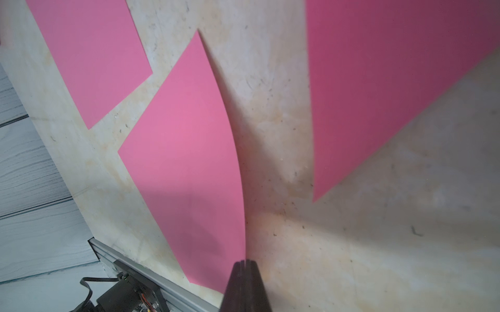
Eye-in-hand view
1. If the gripper moves 20 centimeters in the direction it points, is it still short of the pink paper at column 87, row 29, or not? Return a boolean.
False
2. Along the direction of approach, how far does the pink sheet at column 391, row 51 lie ahead of the tips in centimetres?
1.1
3. Say the move that gets the fingers lined up with the pink paper at column 87, row 29. (Unit: centimetres)
14.5 to the left, 12.0 up
4. quick check: the pink sheet at column 391, row 51 left or right of the tool tip
right
5. Given the wrist camera frame, should the end effector be moved up or down to point directly at the pink sheet at column 391, row 51?
up
